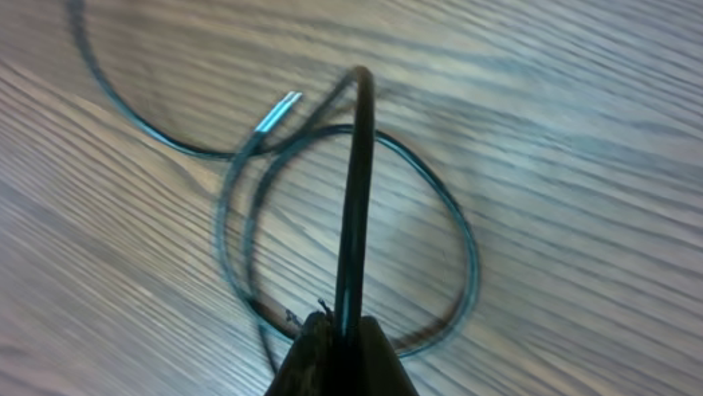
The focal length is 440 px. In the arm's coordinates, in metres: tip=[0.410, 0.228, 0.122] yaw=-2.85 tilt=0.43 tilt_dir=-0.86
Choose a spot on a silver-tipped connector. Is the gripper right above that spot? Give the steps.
Silver-tipped connector: at (278, 113)
Where the gripper would land: (401, 238)
Error right in the image ≈ -0.067 m
Error up in the image ≈ 0.065 m
Image right, in the arm's axes = (cos(yaw), sin(yaw)) = (cos(-2.85), sin(-2.85)) = (-0.958, -0.287)
Image up, in the arm's axes = (-sin(yaw), cos(yaw)) = (0.287, -0.958)
Move = error right · image right + error up · image up = -0.067 · (-0.958, -0.287) + 0.065 · (0.287, -0.958) = (0.083, -0.043) m
Target = tip + move = (0.410, 0.228) + (0.083, -0.043) = (0.493, 0.185) m
Distance to move = √(0.083² + (-0.043)²) = 0.093 m
Lined up (within 0.02 m)? 0.093 ≥ 0.02, so no
